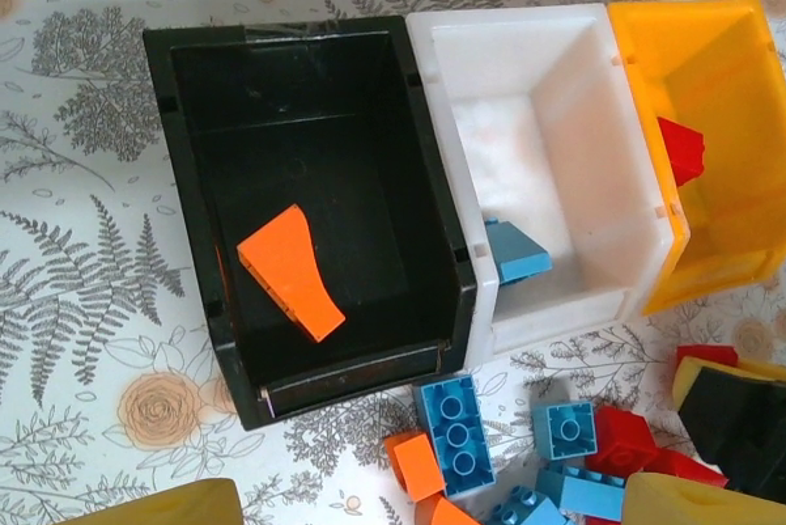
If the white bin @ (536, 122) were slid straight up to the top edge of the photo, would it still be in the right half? Yes.
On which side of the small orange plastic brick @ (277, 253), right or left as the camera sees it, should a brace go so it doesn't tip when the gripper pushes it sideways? Left.
